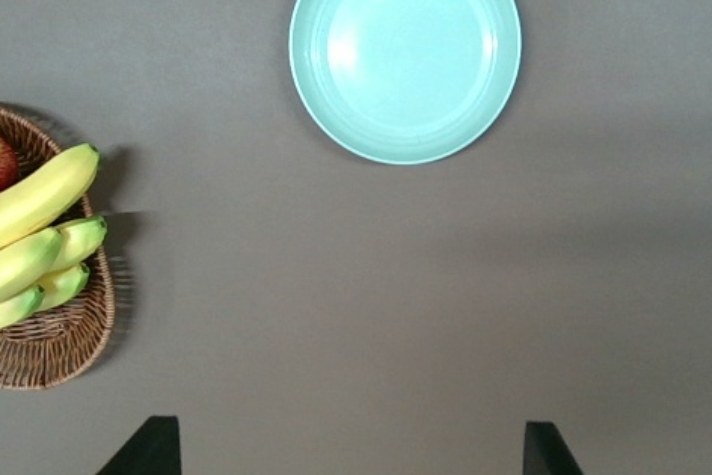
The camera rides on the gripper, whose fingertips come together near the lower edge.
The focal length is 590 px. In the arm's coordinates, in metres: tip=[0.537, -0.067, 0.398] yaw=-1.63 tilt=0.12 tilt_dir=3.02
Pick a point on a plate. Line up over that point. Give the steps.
Plate: pixel (406, 39)
Spot straight below the gripper: (381, 214)
Offset right in the image ≈ 0.025 m
Offset up in the image ≈ 0.158 m
Image right, in the arm's axes = (cos(yaw), sin(yaw)) = (cos(-1.63), sin(-1.63)) = (-0.059, -0.998)
Image up, in the arm's axes = (-sin(yaw), cos(yaw)) = (0.998, -0.059)
Move = offset right × image right + offset up × image up = 0.025 × (-0.059, -0.998) + 0.158 × (0.998, -0.059) = (0.156, -0.034) m
Target = tip + move = (0.537, -0.067) + (0.156, -0.034) = (0.693, -0.101) m
Distance to move = √(0.156² + (-0.034)²) = 0.160 m
Lined up before the move (within 0.02 m)? 0.160 ≥ 0.02, so no
